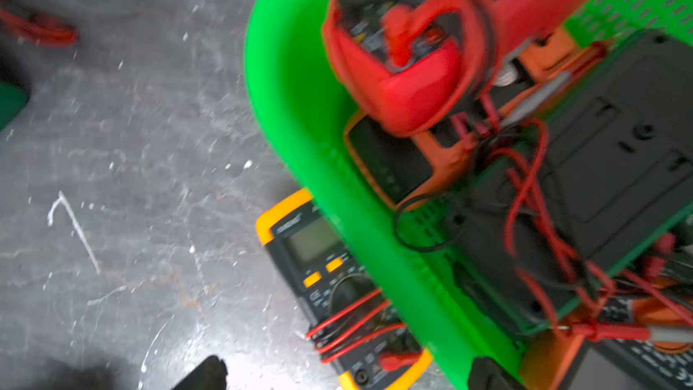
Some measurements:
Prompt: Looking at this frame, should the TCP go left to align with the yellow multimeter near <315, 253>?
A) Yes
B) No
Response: A

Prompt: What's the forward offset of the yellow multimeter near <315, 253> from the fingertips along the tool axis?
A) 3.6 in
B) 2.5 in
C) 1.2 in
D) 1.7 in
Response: A

